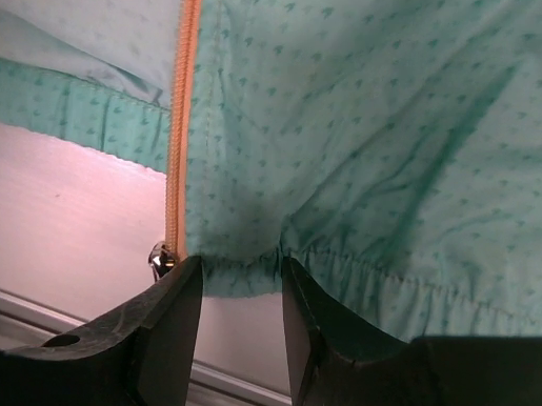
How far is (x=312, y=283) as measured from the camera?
114mm

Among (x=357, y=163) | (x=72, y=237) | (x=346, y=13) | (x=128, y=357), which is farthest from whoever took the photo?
(x=72, y=237)

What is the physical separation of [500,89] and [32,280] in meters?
0.177

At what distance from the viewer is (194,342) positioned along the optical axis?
0.133 meters

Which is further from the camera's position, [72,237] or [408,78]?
[72,237]

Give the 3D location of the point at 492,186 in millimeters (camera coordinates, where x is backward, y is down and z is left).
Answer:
(-125, -5, -66)

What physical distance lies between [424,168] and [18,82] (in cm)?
12.8

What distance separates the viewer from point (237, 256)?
0.468 ft

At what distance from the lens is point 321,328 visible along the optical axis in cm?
8.3

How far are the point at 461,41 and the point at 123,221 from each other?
121 mm

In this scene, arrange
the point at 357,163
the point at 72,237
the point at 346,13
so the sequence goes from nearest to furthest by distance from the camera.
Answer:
the point at 346,13, the point at 357,163, the point at 72,237

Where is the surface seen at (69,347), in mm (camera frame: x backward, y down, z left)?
(-67, 24, 34)

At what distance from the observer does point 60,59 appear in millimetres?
119

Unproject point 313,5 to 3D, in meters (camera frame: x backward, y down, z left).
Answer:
(-0.106, -0.050, -0.011)

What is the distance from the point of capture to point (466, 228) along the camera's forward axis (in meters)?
0.129

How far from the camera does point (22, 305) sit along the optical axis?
0.546ft

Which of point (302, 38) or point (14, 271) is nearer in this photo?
point (302, 38)

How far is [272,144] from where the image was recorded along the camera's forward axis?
0.122m

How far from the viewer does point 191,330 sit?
0.419 feet

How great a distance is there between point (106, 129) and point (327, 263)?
0.086 m

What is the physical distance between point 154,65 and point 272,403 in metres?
0.154

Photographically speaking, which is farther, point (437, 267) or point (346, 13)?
point (437, 267)

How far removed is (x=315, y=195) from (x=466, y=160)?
0.046 m
